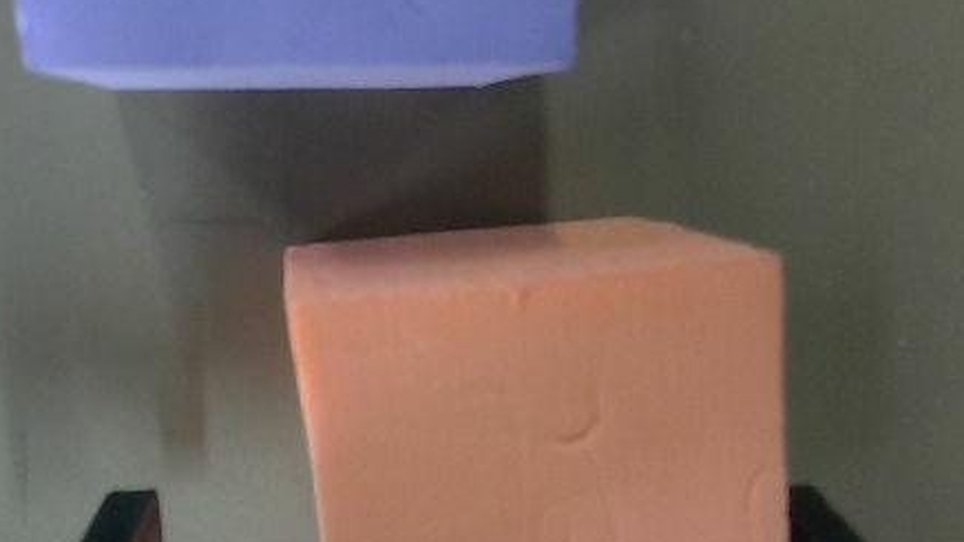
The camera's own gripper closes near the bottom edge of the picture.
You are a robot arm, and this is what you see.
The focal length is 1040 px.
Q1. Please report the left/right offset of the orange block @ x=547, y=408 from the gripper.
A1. The sideways correction needed to align the end effector with the orange block is 0.3 inches right.

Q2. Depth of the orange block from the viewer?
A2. The depth at the orange block is 4.9 inches.

